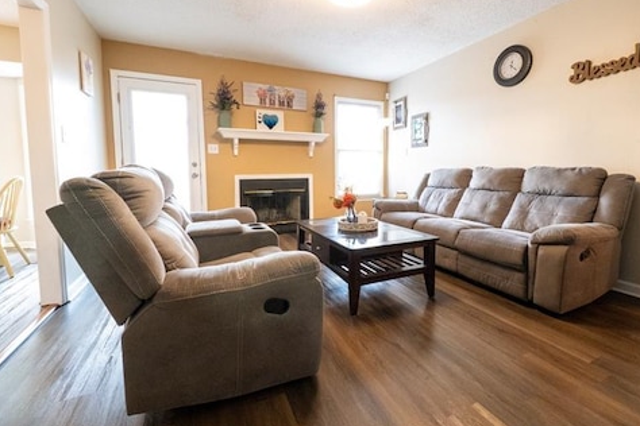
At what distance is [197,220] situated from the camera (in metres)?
2.70

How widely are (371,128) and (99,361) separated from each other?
4511 millimetres

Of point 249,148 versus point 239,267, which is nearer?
point 239,267

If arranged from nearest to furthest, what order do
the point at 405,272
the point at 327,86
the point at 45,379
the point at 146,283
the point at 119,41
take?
the point at 146,283
the point at 45,379
the point at 405,272
the point at 119,41
the point at 327,86

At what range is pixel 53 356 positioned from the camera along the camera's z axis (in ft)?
5.91

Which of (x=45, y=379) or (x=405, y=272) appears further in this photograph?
(x=405, y=272)

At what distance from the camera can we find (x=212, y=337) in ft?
4.16

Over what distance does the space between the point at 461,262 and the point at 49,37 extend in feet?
11.3

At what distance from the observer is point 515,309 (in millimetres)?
2103

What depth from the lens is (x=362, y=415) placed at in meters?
1.28

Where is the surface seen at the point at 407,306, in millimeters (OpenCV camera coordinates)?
(625, 649, 2210)

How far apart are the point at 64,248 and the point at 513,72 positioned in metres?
4.25

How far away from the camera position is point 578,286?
6.38 ft

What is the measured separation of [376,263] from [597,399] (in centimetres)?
149

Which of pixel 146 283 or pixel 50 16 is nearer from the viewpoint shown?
pixel 146 283

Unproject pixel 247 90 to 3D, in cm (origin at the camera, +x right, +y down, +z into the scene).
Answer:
(-95, -168, 425)

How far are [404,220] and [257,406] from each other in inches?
90.8

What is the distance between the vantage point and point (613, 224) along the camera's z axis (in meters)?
2.09

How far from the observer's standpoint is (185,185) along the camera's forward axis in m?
4.17

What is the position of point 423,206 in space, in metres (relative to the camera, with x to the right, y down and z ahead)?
(1.28, -0.09, 3.75)

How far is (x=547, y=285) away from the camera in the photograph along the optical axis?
194 centimetres

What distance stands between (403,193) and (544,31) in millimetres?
2596

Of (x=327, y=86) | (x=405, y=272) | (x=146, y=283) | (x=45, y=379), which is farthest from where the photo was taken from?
(x=327, y=86)
